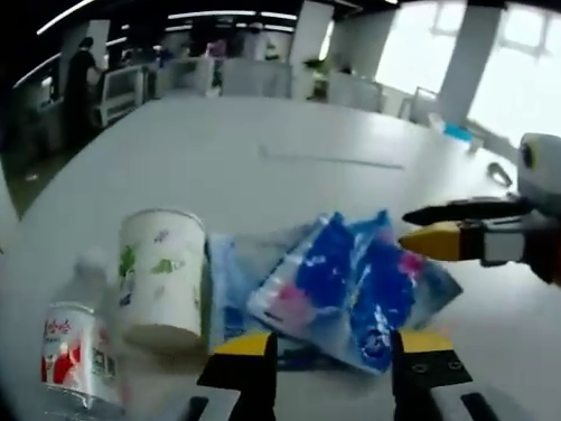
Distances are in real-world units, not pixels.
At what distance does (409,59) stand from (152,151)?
389.7cm

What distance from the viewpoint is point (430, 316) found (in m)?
0.160

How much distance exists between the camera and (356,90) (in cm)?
137.6

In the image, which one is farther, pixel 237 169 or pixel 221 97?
pixel 221 97

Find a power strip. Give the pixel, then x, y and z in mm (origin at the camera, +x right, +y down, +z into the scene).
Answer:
[333,158], at (95, -97, 425)

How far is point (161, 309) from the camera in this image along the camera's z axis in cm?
10.8

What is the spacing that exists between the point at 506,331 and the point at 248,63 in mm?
1545

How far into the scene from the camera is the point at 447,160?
588 millimetres

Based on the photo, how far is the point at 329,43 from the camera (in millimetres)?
4565

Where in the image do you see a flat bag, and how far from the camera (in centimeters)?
(240, 280), 17.3 centimeters

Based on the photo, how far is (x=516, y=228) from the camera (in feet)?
0.342

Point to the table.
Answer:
(316, 186)

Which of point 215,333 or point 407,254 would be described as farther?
point 407,254

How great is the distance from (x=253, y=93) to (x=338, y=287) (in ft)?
4.655

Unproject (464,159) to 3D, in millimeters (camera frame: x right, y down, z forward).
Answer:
(660, -210, 671)

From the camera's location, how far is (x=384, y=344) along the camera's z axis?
0.419 ft

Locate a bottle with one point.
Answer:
(78, 365)

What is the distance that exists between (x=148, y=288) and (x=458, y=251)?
8.28 inches

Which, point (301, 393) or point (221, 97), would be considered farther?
point (221, 97)

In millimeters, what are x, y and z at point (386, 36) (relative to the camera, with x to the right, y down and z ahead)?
(1676, -3216, 3117)

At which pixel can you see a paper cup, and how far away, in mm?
(161, 279), 120 mm

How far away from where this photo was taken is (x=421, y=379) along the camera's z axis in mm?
56
